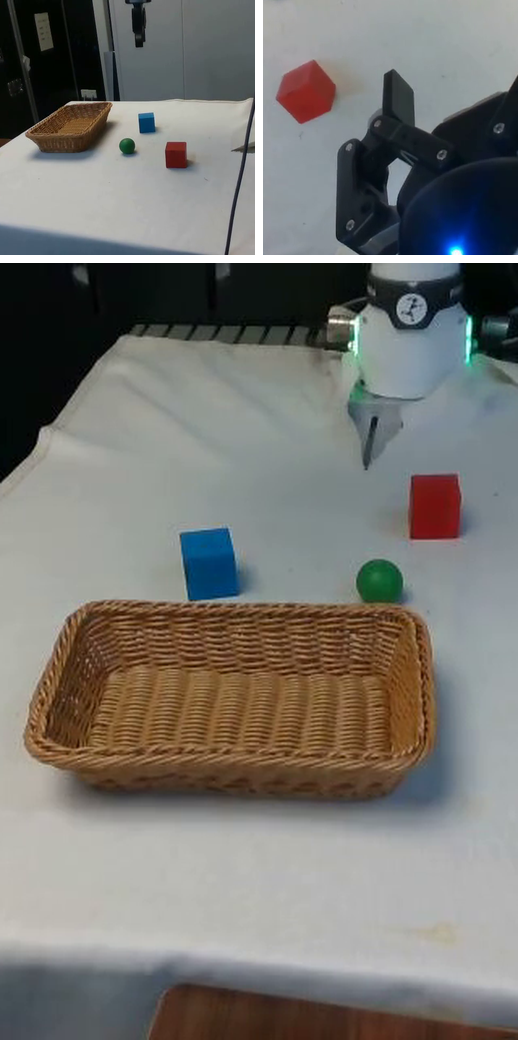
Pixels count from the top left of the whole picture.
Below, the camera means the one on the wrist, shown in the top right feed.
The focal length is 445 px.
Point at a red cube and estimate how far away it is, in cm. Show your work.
Pixel: (307, 91)
Edge pixels: (289, 72), (323, 113)
Size in pixels = √((323 - 289)² + (113 - 72)²) = 53 px
True size ≈ 7.0 cm
Depth = focal length × true size / size in pixels = 445 × 7.0 / 53 = 58.8 cm
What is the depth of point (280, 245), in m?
0.824
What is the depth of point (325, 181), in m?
0.717
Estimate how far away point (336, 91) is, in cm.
60.3
